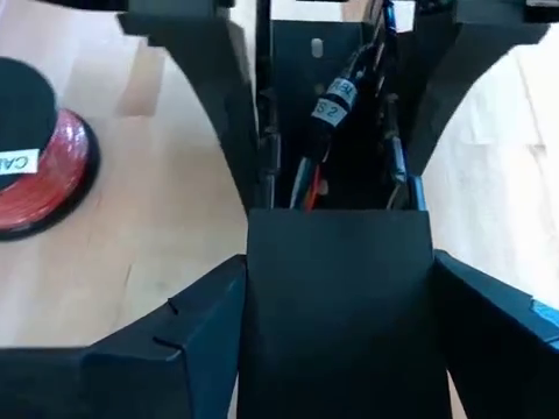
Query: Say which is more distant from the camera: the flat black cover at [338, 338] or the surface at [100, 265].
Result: It would be the surface at [100, 265].
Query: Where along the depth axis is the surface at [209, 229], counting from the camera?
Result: About 16.0 cm from the camera.
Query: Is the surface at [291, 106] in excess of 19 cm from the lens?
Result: No
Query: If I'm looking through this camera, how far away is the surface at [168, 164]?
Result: The depth is 17.2 cm.
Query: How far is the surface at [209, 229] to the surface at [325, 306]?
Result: Around 8.0 cm.
